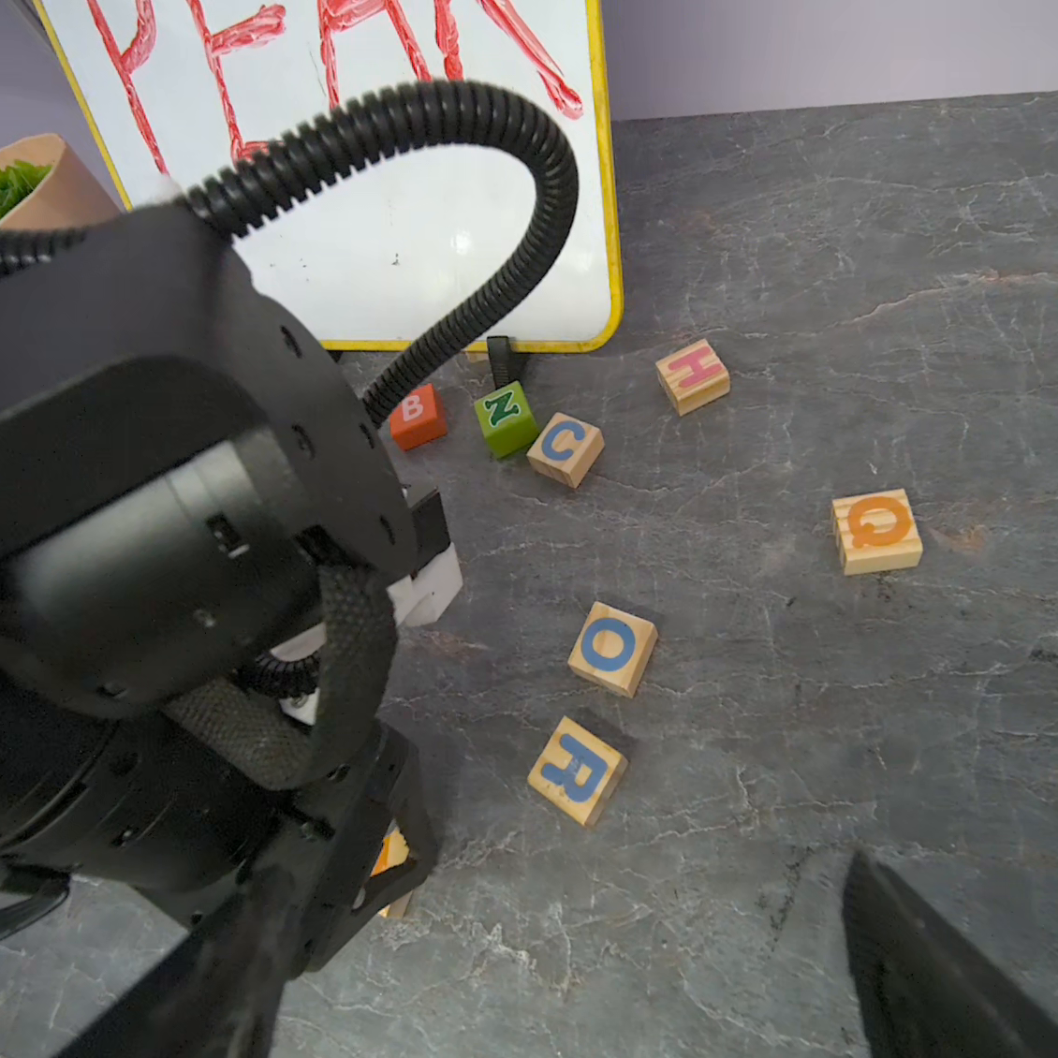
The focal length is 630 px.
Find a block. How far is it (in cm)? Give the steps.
Pixel: (576, 774)
Edge pixels: (544, 749), (609, 795)
Size in pixels = √((609 - 544)² + (795 - 749)²) = 80 px
Real size ≈ 3.1 cm
Distance from the camera = focal length × real size / size in pixels = 630 × 3.1 / 80 = 24.4 cm
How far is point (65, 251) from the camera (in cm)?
9.7
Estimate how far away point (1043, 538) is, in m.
0.263
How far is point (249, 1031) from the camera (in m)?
0.087
